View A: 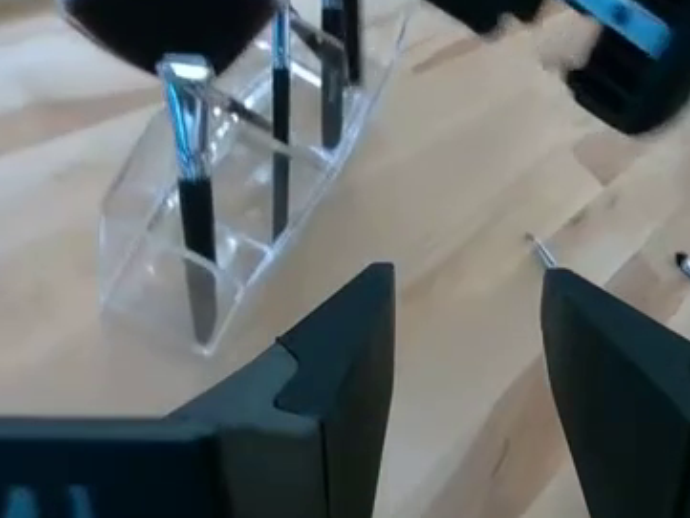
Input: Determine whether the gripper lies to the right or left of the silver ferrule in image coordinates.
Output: Right.
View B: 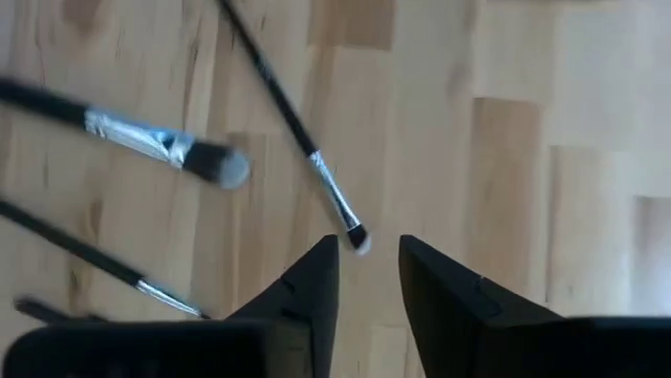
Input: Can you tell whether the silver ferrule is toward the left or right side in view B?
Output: Left.
